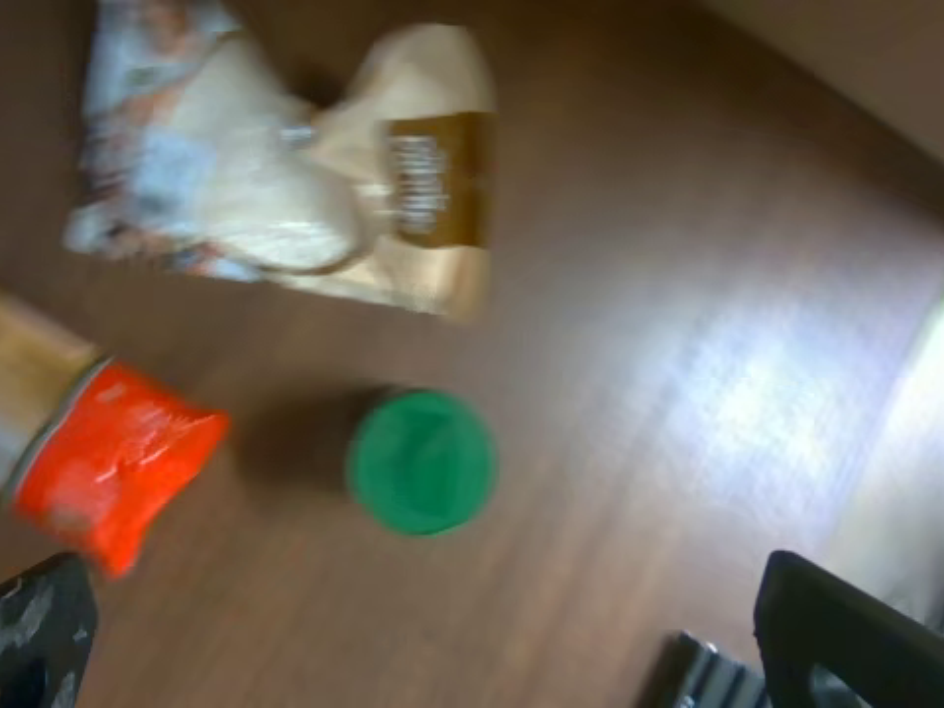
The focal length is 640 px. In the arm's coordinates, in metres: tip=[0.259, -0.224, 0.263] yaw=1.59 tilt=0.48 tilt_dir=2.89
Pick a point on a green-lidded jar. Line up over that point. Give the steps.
Green-lidded jar: at (421, 461)
Spot straight below the gripper: (373, 445)
Error right in the picture ≈ 0.022 m
Error up in the picture ≈ -0.007 m
Picture right, in the arm's axes = (cos(yaw), sin(yaw)) = (cos(1.59), sin(1.59)) = (-0.019, 1.000)
Picture up, in the arm's axes = (-sin(yaw), cos(yaw)) = (-1.000, -0.019)
Move = error right · picture right + error up · picture up = 0.022 · (-0.019, 1.000) + (-0.007) · (-1.000, -0.019) = (0.007, 0.022) m
New position = tip + move = (0.259, -0.224) + (0.007, 0.022) = (0.266, -0.202) m
Length of the move = √(0.007² + 0.022²) = 0.023 m
Already lined up (within 0.02 m)? 0.023 ≥ 0.02, so no
